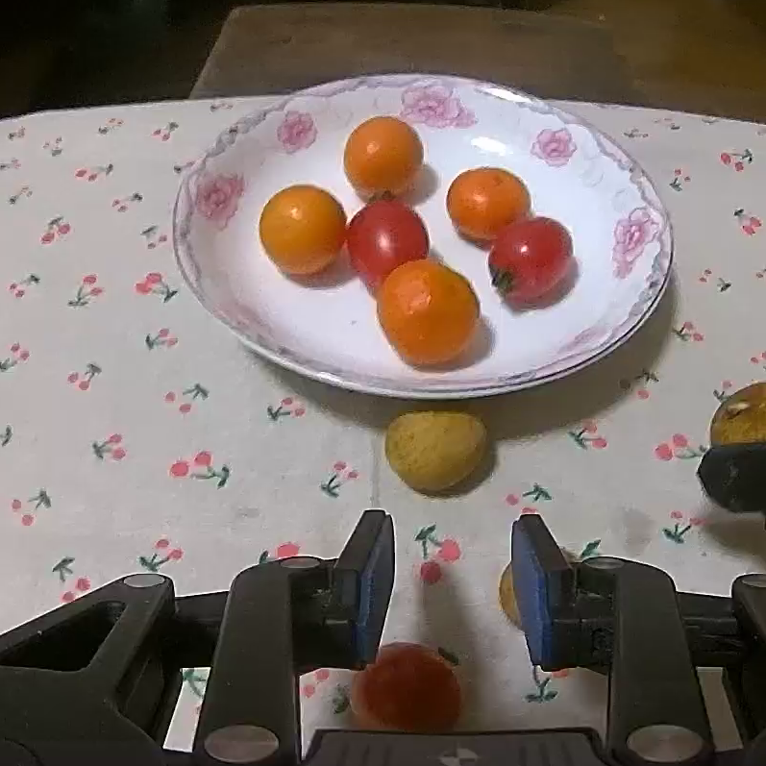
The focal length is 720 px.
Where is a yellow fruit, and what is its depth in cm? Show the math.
Location: (430, 449)
Edge pixels: (385, 452), (485, 452)
Apparent size = 485 − 385 = 100 px
Physical size ≈ 3.0 cm
Depth = focal length × physical size / apparent size = 720 × 3.0 / 100 = 21.6 cm
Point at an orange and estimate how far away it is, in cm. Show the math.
Location: (430, 310)
Edge pixels: (389, 274), (464, 348)
Apparent size = √((464 − 389)² + (348 − 274)²) = 105 px
Physical size ≈ 3.3 cm
Depth = focal length × physical size / apparent size = 720 × 3.3 / 105 = 22.6 cm
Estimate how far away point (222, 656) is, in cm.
7.6
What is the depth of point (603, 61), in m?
0.438
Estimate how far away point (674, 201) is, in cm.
32.7
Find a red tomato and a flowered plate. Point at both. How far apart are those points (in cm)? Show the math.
Red tomato: pixel (387, 236), depth ≈ 24.5 cm
Flowered plate: pixel (323, 332), depth ≈ 24.7 cm
Difference across the image ≈ 4.0 cm
Depth difference = 24.7 − 24.5 = 0.2 cm
Distance = √(difference across the image² + depth difference²) = √(4.0² + 0.2²) = 4.0 cm
